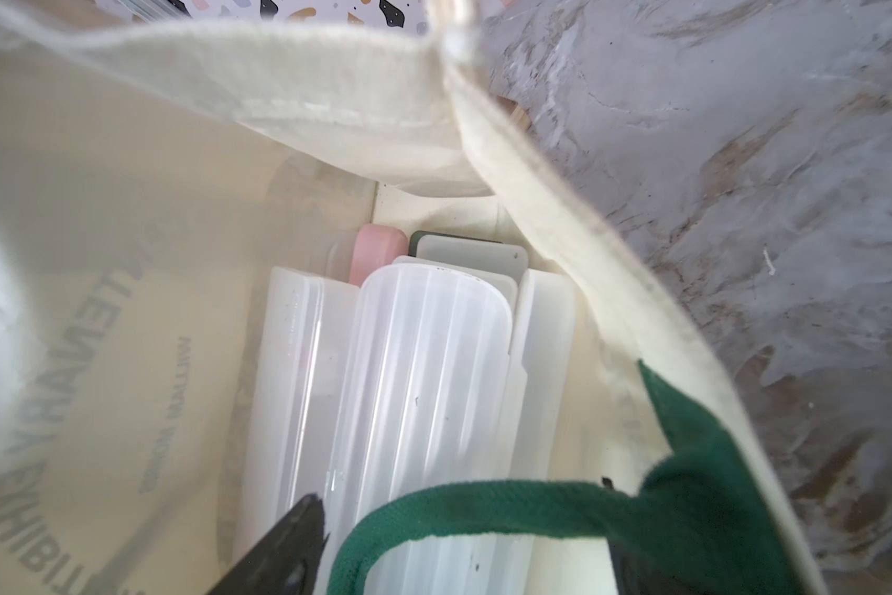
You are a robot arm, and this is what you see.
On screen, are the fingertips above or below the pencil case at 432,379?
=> Below.
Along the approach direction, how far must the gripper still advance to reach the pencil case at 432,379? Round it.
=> 5 cm.
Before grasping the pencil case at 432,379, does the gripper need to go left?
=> Yes.
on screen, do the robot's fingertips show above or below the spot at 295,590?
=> Above.
